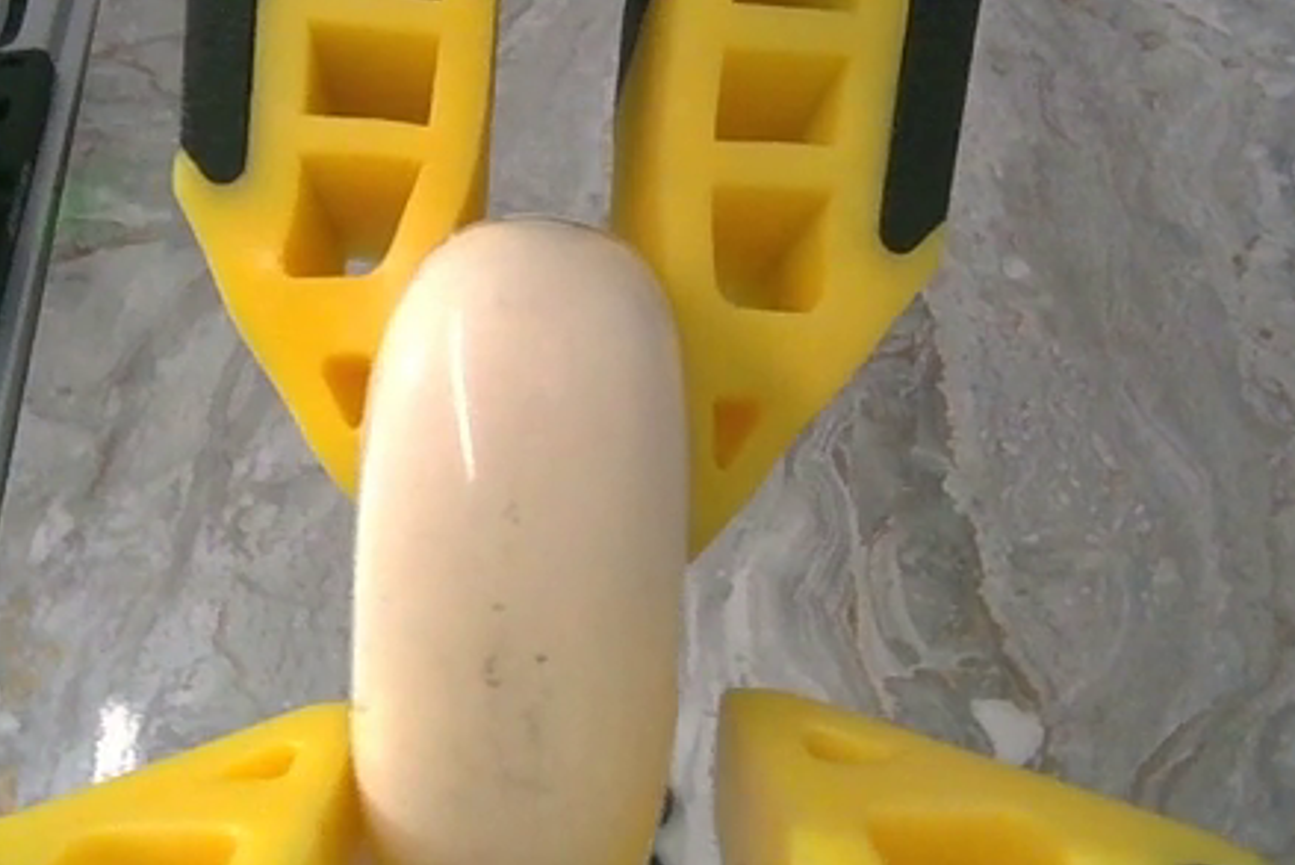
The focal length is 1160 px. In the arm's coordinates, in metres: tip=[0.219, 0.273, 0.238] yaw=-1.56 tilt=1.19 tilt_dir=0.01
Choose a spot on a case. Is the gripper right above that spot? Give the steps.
Case: pixel (514, 583)
Going straight down, the gripper lands at: (553, 753)
Gap right in the image: about -0.003 m
Gap up in the image: about 0.000 m
Image right, in the arm's axes = (cos(yaw), sin(yaw)) = (cos(-1.56), sin(-1.56)) = (0.011, -1.000)
Image up, in the arm's axes = (-sin(yaw), cos(yaw)) = (1.000, 0.011)
Move = gap right * image right + gap up * image up = -0.003 * (0.011, -1.000) + 0.000 * (1.000, 0.011) = (0.000, 0.003) m
New position = tip + move = (0.219, 0.273) + (0.000, 0.003) = (0.219, 0.276) m
Length of the move = sqrt(0.000^2 + 0.003^2) = 0.003 m
Lined up (within 0.02 m)? 0.003 < 0.02, so yes
